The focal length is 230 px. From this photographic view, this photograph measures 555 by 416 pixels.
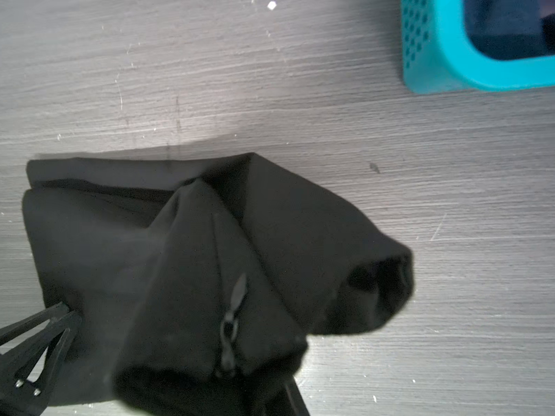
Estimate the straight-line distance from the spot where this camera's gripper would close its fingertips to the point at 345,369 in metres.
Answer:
0.207

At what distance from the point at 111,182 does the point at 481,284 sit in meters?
0.379

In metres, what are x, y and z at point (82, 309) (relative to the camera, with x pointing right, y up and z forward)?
(-0.220, -0.107, 0.239)

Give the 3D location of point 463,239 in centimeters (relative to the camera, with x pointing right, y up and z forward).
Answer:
(17.6, -2.8, 24.4)

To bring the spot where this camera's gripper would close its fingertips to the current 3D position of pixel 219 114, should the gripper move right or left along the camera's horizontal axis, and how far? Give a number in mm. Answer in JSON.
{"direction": "left", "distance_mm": 50}

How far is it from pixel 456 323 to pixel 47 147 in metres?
0.466

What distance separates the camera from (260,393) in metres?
0.064

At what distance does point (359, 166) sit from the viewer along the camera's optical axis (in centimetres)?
24.0

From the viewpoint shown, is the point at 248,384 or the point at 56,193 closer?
the point at 248,384

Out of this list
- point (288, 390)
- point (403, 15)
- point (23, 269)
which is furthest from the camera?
point (23, 269)

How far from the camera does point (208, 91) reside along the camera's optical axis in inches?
9.27

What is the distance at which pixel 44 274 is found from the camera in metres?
0.238

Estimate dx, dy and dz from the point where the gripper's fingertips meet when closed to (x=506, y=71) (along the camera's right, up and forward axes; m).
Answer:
(0.127, 0.117, 0.040)

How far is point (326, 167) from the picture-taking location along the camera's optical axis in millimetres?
240

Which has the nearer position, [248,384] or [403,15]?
[248,384]

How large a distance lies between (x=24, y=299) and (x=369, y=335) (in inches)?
15.53

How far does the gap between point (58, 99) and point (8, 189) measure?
11.6cm

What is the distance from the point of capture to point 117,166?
0.763 feet

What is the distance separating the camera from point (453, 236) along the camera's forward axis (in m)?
0.244

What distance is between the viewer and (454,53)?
133mm

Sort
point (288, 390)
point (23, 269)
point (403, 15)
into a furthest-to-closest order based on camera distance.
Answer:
point (23, 269), point (403, 15), point (288, 390)

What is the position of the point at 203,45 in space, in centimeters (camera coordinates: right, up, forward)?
(-7.7, 15.6, 23.3)

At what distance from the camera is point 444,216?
24.3 centimetres

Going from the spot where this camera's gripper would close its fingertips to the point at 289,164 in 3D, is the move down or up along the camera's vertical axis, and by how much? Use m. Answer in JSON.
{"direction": "up", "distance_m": 0.092}

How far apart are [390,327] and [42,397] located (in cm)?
33.9

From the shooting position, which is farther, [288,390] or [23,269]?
[23,269]

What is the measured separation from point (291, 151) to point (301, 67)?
0.077m
